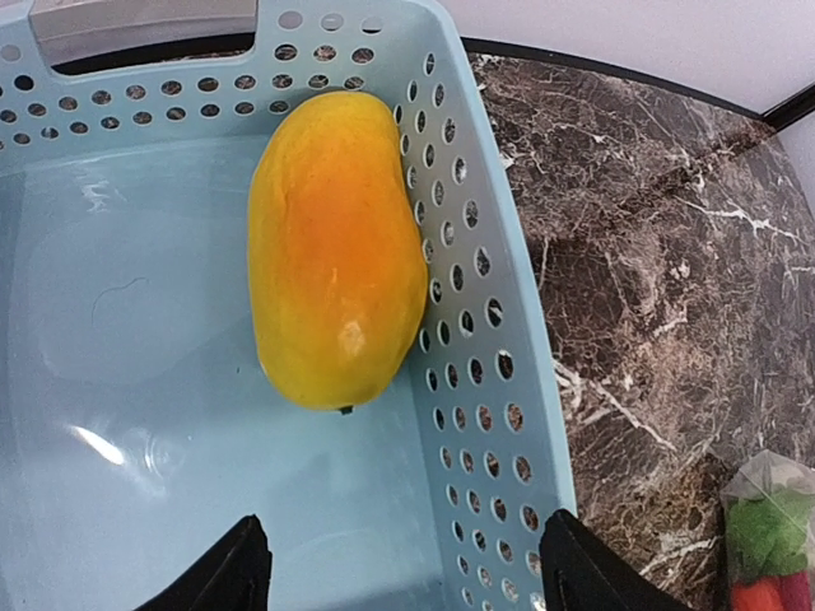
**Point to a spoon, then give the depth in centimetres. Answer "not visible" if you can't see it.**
not visible

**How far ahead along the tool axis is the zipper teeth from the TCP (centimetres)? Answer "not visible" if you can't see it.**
not visible

**Point to the yellow-orange food. Answer "not visible" if you can't see it.**
(338, 248)

